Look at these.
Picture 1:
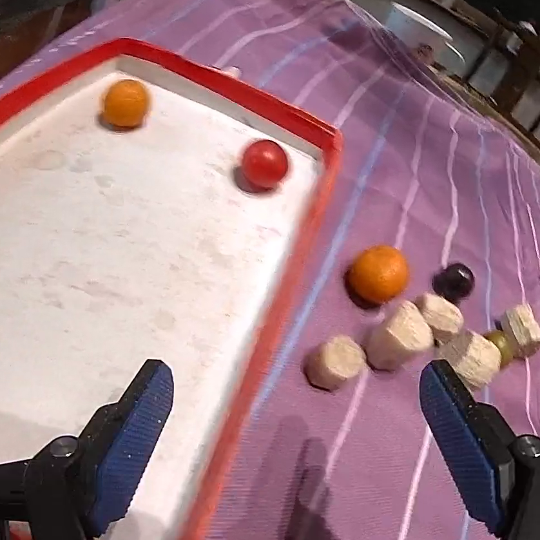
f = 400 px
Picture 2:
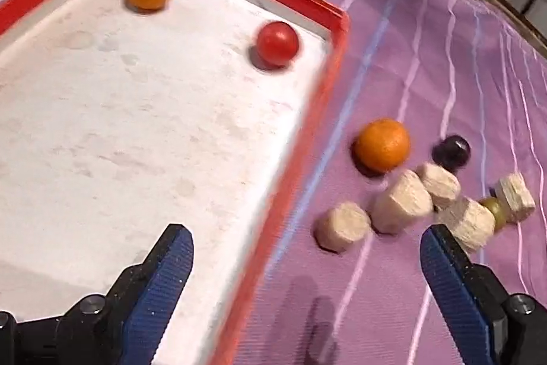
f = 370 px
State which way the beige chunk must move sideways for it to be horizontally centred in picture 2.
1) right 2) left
2) left
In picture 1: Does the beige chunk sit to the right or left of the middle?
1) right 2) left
1) right
